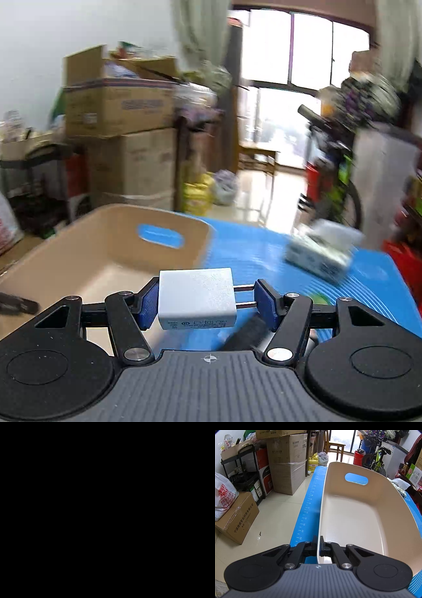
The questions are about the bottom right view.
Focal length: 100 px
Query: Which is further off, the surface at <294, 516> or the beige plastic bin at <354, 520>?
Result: The surface at <294, 516>.
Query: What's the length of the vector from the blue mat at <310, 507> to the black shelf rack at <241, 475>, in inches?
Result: Approx. 31.7 in.
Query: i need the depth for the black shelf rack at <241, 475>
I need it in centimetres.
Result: Approx. 59.6 cm.
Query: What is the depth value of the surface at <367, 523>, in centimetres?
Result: Approx. 25.3 cm.
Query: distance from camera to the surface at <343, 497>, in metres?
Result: Approx. 0.317 m.
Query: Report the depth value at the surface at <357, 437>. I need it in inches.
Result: Approx. 79.5 in.
